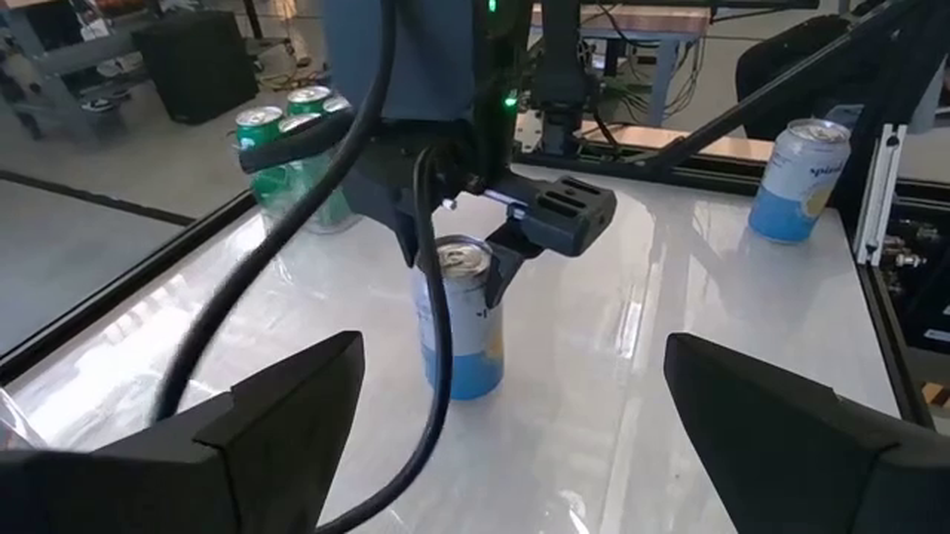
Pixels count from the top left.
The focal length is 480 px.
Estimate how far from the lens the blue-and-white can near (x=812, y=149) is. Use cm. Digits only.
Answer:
47.0
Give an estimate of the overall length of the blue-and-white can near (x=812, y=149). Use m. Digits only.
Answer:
0.128
